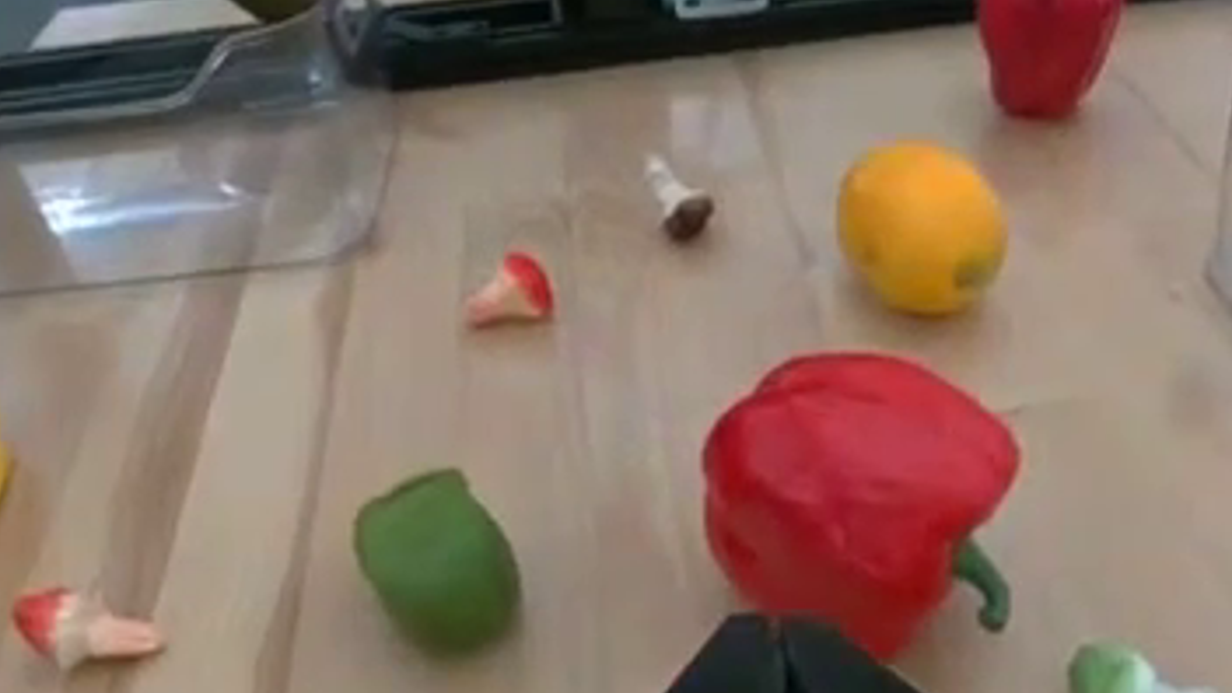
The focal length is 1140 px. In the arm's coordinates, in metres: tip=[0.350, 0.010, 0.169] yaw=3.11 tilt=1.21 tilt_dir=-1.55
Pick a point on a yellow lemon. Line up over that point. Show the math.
Yellow lemon: at (918, 204)
Where the gripper would land: below the image
Offset right in the image ≈ 0.058 m
Offset up in the image ≈ 0.299 m
Image right, in the arm's axes = (cos(yaw), sin(yaw)) = (cos(3.11), sin(3.11)) = (-1.000, 0.032)
Image up, in the arm's axes = (-sin(yaw), cos(yaw)) = (-0.032, -1.000)
Move = offset right × image right + offset up × image up = 0.058 × (-1.000, 0.032) + 0.299 × (-0.032, -1.000) = (-0.068, -0.297) m
Target = tip + move = (0.350, 0.010) + (-0.068, -0.297) = (0.282, -0.287) m
Length of the move = √((-0.068)² + (-0.297)²) = 0.305 m
Lined up before moving (within 0.02 m)? 0.305 ≥ 0.02, so no
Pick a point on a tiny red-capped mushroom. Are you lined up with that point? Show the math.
Tiny red-capped mushroom: at (512, 299)
Where the gripper would land: below the image
Offset right in the image ≈ -0.099 m
Offset up in the image ≈ 0.306 m
Image right, in the arm's axes = (cos(yaw), sin(yaw)) = (cos(3.11), sin(3.11)) = (-1.000, 0.032)
Image up, in the arm's axes = (-sin(yaw), cos(yaw)) = (-0.032, -1.000)
Move = offset right × image right + offset up × image up = -0.099 × (-1.000, 0.032) + 0.306 × (-0.032, -1.000) = (0.089, -0.309) m
Target = tip + move = (0.350, 0.010) + (0.089, -0.309) = (0.439, -0.299) m
Length of the move = √(0.089² + (-0.309)²) = 0.322 m
Lined up (within 0.02 m)? 0.322 ≥ 0.02, so no
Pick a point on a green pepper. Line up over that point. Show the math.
Green pepper: at (435, 554)
Where the gripper would land: below the image
Offset right in the image ≈ -0.099 m
Offset up in the image ≈ 0.152 m
Image right, in the arm's axes = (cos(yaw), sin(yaw)) = (cos(3.11), sin(3.11)) = (-1.000, 0.032)
Image up, in the arm's axes = (-sin(yaw), cos(yaw)) = (-0.032, -1.000)
Move = offset right × image right + offset up × image up = -0.099 × (-1.000, 0.032) + 0.152 × (-0.032, -1.000) = (0.094, -0.155) m
Target = tip + move = (0.350, 0.010) + (0.094, -0.155) = (0.444, -0.145) m
Length of the move = √(0.094² + (-0.155)²) = 0.181 m
Lined up before moving (within 0.02 m)? 0.181 ≥ 0.02, so no
